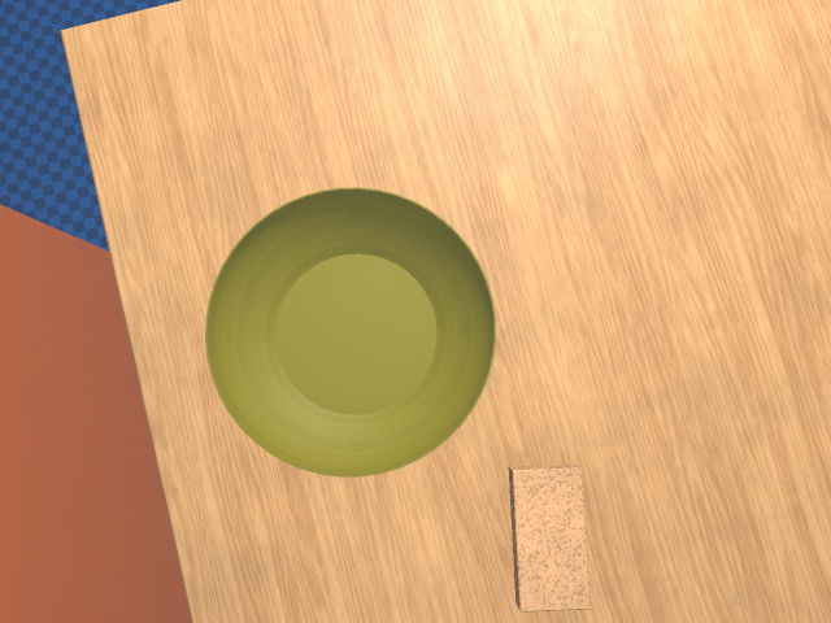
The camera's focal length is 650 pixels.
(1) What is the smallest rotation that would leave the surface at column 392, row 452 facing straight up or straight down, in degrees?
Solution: ~52 deg
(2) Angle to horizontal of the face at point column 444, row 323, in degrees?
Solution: ~37 deg
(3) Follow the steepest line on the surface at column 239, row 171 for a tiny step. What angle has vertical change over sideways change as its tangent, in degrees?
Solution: ~0 deg
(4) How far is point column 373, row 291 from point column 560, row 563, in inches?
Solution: ~9.2 in
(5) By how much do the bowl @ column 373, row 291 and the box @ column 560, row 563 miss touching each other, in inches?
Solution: ~2.3 in
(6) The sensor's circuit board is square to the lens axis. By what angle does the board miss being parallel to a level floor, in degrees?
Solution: ~6 deg
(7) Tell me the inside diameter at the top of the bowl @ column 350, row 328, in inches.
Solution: ~7.7 in
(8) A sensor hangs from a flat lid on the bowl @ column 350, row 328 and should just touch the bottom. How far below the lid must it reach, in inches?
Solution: ~1.7 in
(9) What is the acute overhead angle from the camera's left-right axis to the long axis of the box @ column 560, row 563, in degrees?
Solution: ~88 deg
